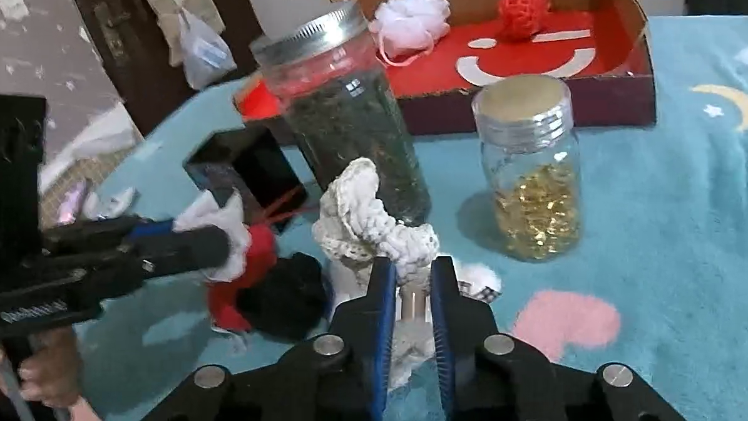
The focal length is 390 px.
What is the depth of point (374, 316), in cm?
8.8
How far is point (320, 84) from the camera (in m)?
0.162
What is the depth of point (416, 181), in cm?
21.2
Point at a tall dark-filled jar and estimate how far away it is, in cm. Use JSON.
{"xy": [323, 71], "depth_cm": 16.0}
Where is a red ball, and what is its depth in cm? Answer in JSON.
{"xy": [525, 6], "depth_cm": 35.5}
